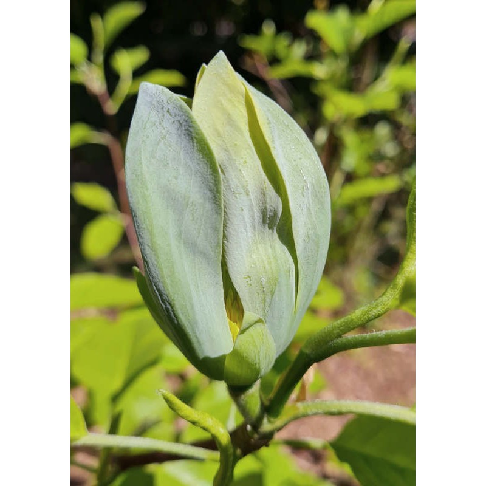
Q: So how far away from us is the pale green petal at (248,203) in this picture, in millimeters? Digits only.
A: 154
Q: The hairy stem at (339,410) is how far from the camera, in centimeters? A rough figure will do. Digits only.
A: 18
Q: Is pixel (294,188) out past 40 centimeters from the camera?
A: no
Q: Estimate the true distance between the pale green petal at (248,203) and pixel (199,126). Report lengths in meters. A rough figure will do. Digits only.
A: 0.02
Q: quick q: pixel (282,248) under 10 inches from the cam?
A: yes
